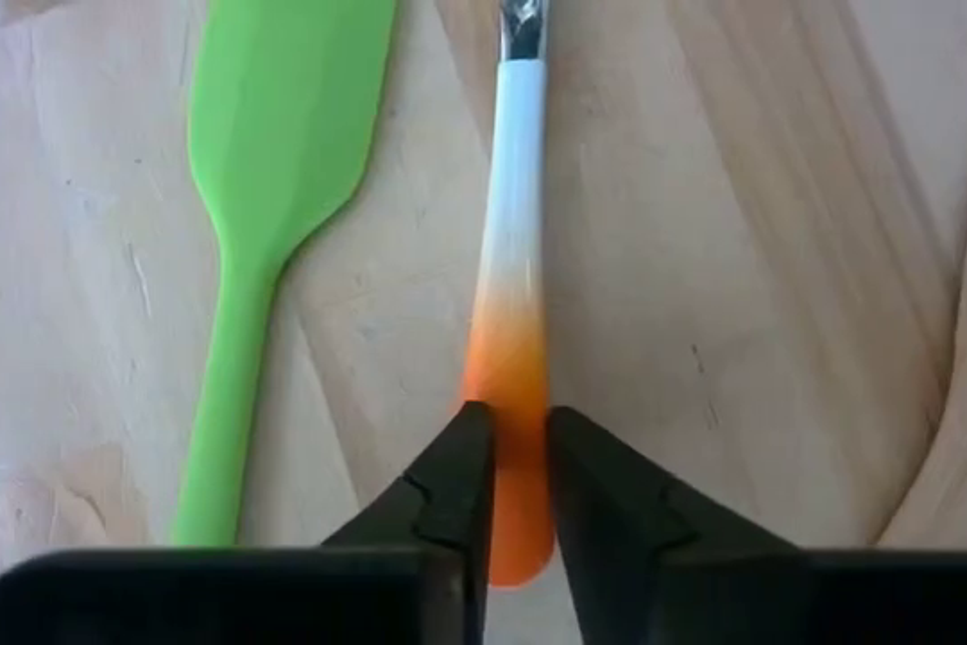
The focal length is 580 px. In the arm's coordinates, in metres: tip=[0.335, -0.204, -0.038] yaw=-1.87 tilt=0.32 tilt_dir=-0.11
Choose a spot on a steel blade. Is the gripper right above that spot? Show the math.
Steel blade: at (509, 323)
Spot straight below the gripper: (522, 428)
Gap right in the picture ≈ -0.003 m
Gap up in the picture ≈ 0.020 m
Picture right, in the arm's axes = (cos(yaw), sin(yaw)) = (cos(-1.87), sin(-1.87)) = (-0.295, -0.956)
Picture up, in the arm's axes = (-sin(yaw), cos(yaw)) = (0.956, -0.295)
Move = gap right × picture right + gap up × picture up = -0.003 × (-0.295, -0.956) + 0.020 × (0.956, -0.295) = (0.020, -0.003) m
Goal = tip + move = (0.335, -0.204) + (0.020, -0.003) = (0.355, -0.207) m
Distance to move = √(0.020² + (-0.003)²) = 0.02022 m
Lined up (within 0.02 m)? 0.02022 ≥ 0.02, so no
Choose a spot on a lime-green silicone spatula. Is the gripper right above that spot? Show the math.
Lime-green silicone spatula: at (276, 199)
Spot straight below the gripper: (522, 428)
Gap right in the picture ≈ -0.043 m
Gap up in the picture ≈ 0.042 m
Picture right, in the arm's axes = (cos(yaw), sin(yaw)) = (cos(-1.87), sin(-1.87)) = (-0.295, -0.956)
Picture up, in the arm's axes = (-sin(yaw), cos(yaw)) = (0.956, -0.295)
Move = gap right × picture right + gap up × picture up = -0.043 × (-0.295, -0.956) + 0.042 × (0.956, -0.295) = (0.053, 0.029) m
Goal = tip + move = (0.335, -0.204) + (0.053, 0.029) = (0.388, -0.175) m
Distance to move = √(0.053² + 0.029²) = 0.060 m
Lined up (within 0.02 m)? 0.060 ≥ 0.02, so no
